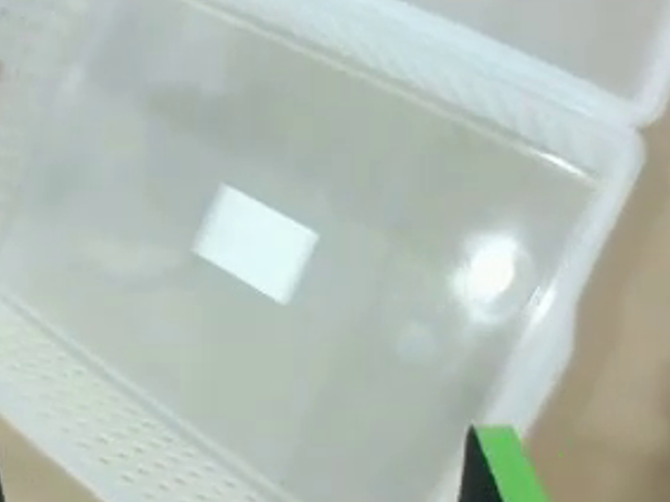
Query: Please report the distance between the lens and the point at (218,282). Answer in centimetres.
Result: 39.0 cm.
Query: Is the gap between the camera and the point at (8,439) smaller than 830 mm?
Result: Yes.
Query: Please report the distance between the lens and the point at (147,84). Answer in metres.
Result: 0.408 m.
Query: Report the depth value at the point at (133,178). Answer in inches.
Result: 16.1 in.
